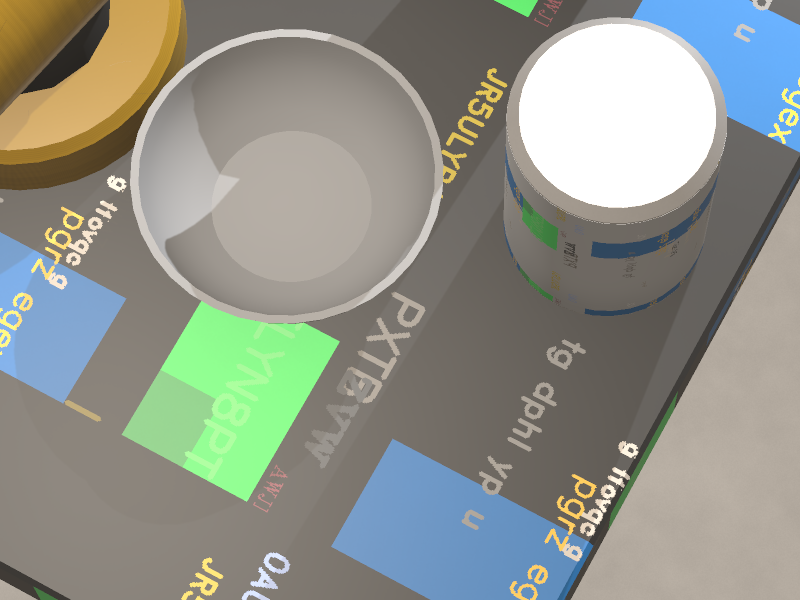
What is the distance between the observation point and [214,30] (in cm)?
121.0

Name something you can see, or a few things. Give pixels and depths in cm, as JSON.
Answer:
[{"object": "bowl", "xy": [286, 176], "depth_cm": 118.7}]

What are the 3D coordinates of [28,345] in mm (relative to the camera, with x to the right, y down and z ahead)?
(-135, 17, 1173)

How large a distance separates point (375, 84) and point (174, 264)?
0.100 meters

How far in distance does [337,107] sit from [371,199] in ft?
0.119

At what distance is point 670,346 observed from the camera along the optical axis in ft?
3.833

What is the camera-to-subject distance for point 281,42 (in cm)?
117.1

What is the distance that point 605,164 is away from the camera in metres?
1.073

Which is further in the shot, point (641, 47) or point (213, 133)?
point (213, 133)

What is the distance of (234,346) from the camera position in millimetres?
1172

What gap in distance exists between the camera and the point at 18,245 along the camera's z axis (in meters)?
1.185

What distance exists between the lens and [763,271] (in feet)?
6.245

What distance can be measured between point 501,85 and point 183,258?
0.455ft

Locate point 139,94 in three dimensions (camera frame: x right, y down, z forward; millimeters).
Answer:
(-94, -74, 1167)

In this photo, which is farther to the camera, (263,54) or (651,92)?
(263,54)

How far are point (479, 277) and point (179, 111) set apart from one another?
0.409 feet

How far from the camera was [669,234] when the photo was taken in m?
1.097
